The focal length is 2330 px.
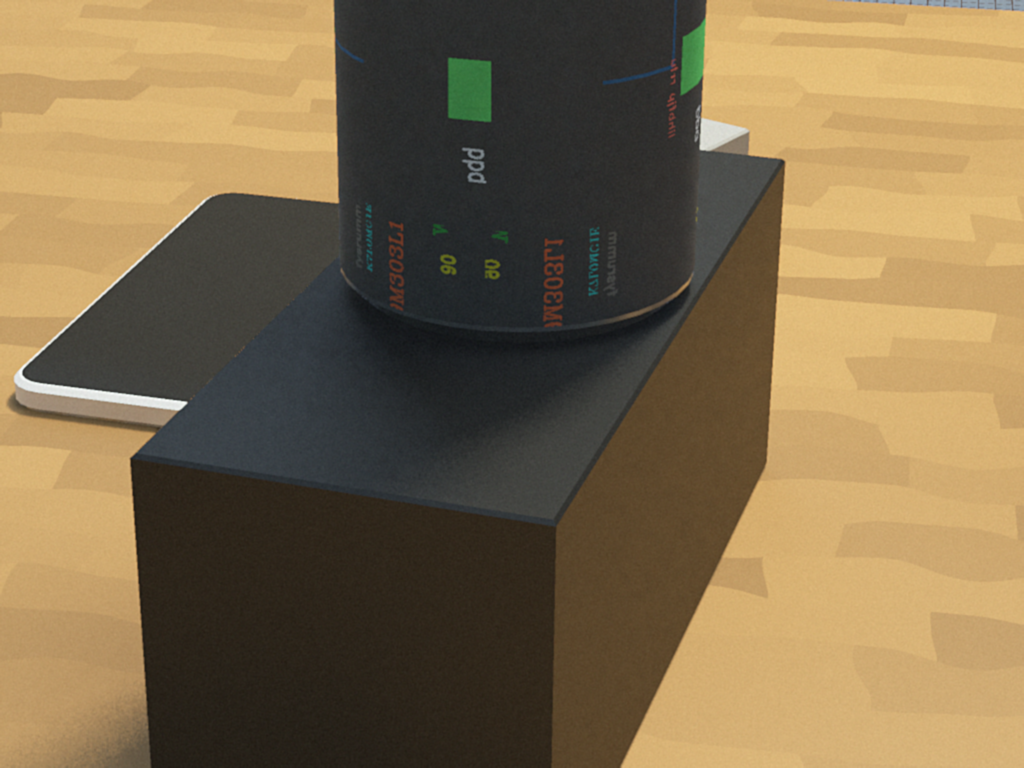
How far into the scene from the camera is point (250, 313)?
0.657m

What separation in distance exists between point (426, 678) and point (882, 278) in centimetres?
33.0

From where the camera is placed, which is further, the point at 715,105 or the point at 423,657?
the point at 715,105

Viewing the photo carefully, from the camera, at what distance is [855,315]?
68.0cm

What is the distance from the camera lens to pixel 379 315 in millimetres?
470

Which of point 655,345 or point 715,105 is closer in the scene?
point 655,345

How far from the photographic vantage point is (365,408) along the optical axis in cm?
43.1

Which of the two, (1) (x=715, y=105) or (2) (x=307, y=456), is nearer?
(2) (x=307, y=456)

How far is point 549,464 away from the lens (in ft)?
1.348

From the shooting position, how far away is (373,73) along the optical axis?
1.456 feet

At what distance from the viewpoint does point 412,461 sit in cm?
41.1

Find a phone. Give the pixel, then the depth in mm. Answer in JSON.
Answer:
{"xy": [183, 310], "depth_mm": 658}

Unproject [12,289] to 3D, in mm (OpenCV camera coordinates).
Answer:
(-148, -28, 692)

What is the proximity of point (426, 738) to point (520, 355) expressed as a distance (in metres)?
0.079

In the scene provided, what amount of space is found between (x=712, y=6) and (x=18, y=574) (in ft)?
1.696

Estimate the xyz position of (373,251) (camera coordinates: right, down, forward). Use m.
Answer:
(-0.027, -0.026, 0.460)

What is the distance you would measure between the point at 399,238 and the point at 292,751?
10.1cm

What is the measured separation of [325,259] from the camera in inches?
27.30
